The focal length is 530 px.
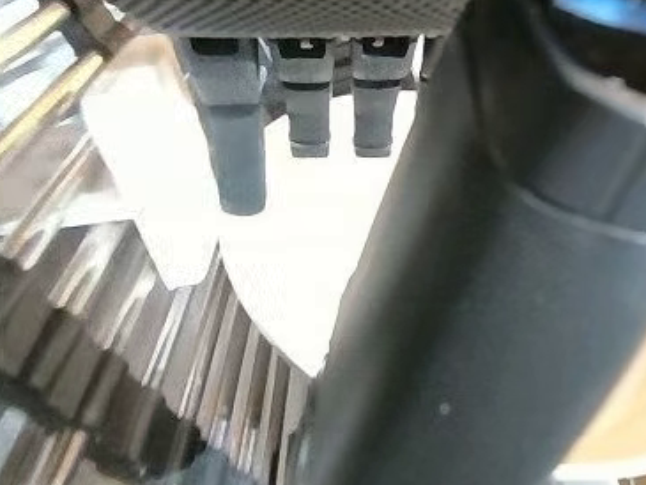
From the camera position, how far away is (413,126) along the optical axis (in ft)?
0.203

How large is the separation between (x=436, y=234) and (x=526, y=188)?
11mm

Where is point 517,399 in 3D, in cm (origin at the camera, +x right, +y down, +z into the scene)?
(2.2, 1.7, 6.0)

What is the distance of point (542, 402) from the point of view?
0.197 feet

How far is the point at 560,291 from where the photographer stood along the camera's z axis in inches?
2.06

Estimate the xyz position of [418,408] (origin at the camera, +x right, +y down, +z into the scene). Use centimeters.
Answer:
(1.1, 1.9, 6.4)

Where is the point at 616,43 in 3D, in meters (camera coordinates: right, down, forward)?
(0.029, -0.019, 0.049)

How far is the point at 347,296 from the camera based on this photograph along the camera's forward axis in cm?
7.3

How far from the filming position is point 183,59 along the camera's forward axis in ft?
0.365

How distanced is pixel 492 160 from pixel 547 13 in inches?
0.59

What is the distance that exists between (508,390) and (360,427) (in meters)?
0.020

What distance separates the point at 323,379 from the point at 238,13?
52 millimetres

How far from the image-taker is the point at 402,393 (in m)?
0.064

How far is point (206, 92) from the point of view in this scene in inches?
4.87

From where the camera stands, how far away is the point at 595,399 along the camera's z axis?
0.201ft

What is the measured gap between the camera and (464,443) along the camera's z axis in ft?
0.213

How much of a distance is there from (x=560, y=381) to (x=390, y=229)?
2.5cm

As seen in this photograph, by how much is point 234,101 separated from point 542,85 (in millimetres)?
95
